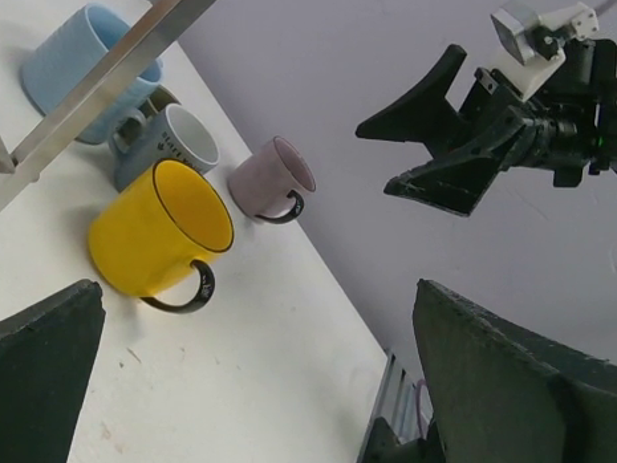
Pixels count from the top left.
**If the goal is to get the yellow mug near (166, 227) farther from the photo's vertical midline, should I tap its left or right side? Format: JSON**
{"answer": "right"}

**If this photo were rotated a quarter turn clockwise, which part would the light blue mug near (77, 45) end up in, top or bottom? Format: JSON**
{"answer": "top"}

